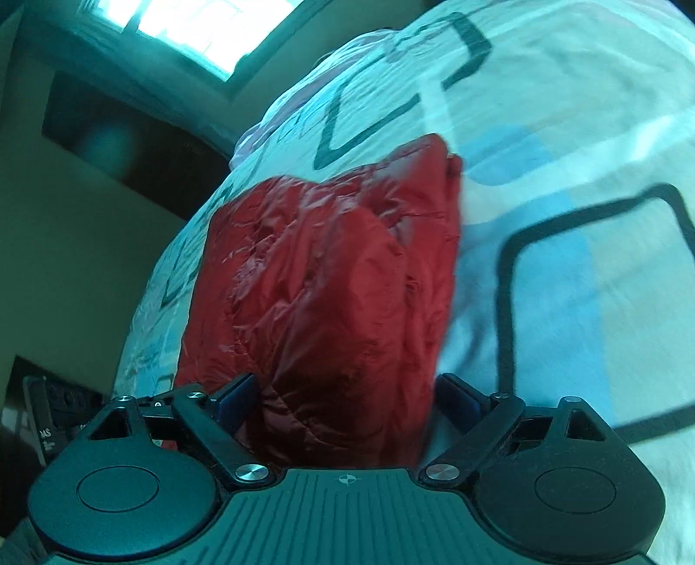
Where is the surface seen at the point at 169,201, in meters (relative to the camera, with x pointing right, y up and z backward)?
(-1.483, 0.809, -2.255)

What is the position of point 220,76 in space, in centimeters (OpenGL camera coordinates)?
(-81.2, 138.6, -153.0)

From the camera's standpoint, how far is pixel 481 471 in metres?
0.06

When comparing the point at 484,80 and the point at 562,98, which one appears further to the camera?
the point at 484,80

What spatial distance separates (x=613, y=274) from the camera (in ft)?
0.36

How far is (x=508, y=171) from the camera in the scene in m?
0.17

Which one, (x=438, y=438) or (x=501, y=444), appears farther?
(x=438, y=438)

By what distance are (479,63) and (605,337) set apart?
285 mm

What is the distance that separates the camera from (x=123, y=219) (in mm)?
2028

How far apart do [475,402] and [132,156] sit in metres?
2.65

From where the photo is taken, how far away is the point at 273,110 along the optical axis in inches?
33.15

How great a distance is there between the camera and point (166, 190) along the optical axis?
7.052 feet

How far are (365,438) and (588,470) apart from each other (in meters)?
0.08

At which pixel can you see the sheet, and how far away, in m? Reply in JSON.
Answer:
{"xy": [564, 270], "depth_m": 0.129}

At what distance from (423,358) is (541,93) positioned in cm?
21.4

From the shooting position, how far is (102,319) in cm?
178.3

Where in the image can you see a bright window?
(195, 26)

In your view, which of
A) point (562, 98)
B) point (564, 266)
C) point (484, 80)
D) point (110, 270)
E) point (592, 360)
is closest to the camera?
point (592, 360)

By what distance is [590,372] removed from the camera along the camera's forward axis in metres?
0.10
